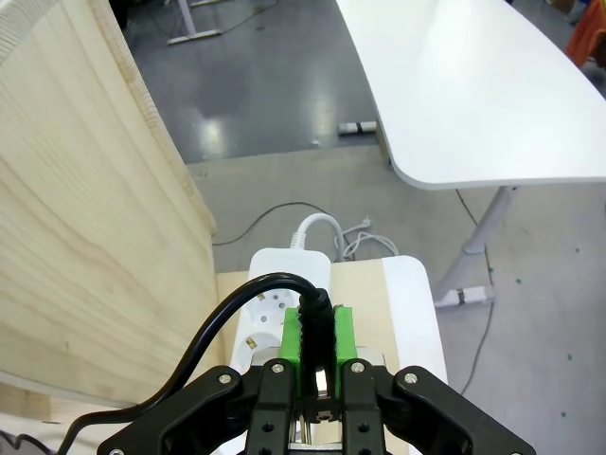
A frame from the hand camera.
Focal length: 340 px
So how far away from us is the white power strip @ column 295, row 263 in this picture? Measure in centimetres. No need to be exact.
28 cm
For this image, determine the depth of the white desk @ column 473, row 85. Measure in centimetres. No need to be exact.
55 cm
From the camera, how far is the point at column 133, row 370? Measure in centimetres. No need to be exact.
14 cm
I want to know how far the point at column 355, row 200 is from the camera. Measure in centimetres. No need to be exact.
152 cm
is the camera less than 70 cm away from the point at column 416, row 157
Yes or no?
Yes
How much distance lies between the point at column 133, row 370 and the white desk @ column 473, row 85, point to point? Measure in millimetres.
675 mm
